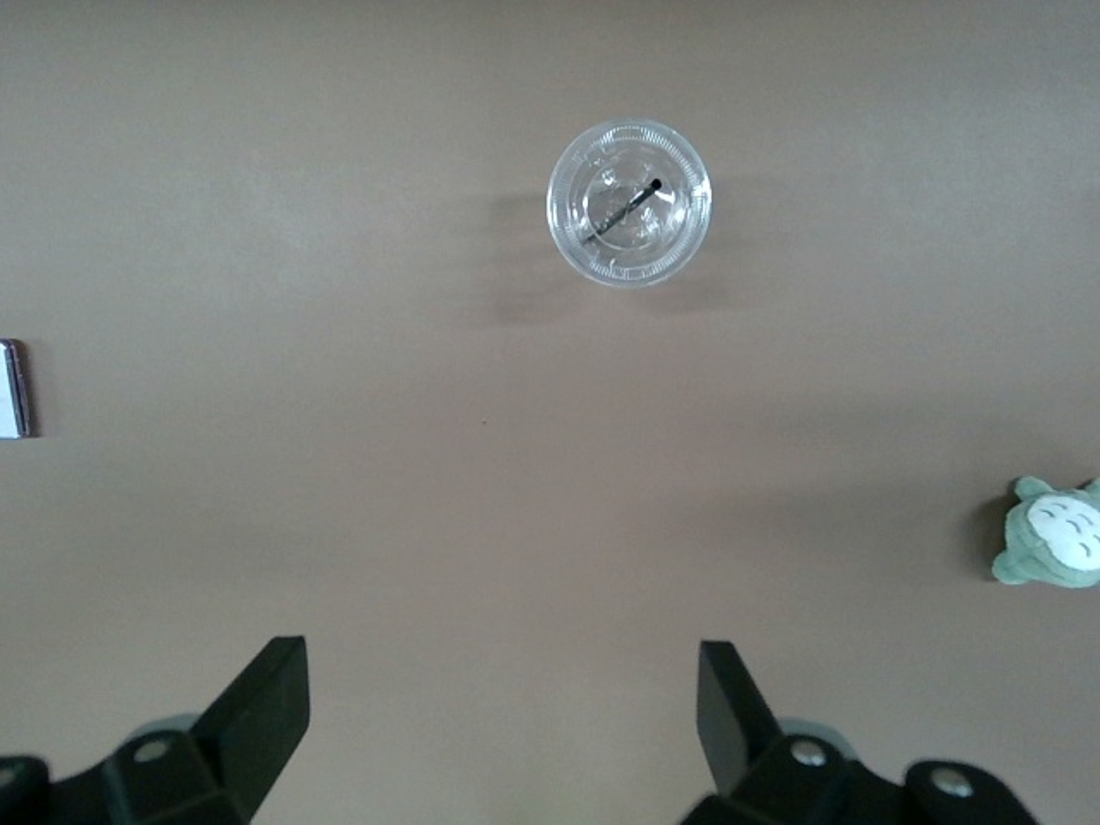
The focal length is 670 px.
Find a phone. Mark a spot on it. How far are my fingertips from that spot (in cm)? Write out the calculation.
Where the fingertips would meet: at (510, 657), depth ≈ 16.4 cm
Phone: at (14, 389), depth ≈ 56.6 cm
Ahead = object depth - fingertip depth = 56.6 - 16.4 = 40.2 cm
Right of the fingertips ≈ -45.3 cm
Down from the fingertips ≈ -8.2 cm
Straight-line distance = √(ahead² + right² + down²) = √(40.2² + (-45.3)² + (-8.2)²) = 61.1 cm
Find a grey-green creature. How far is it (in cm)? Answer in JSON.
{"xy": [1052, 533], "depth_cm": 51.2}
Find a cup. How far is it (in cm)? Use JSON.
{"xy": [629, 201], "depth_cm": 40.1}
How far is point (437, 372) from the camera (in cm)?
56.5
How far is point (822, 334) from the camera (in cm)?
54.8
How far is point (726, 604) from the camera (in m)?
0.60
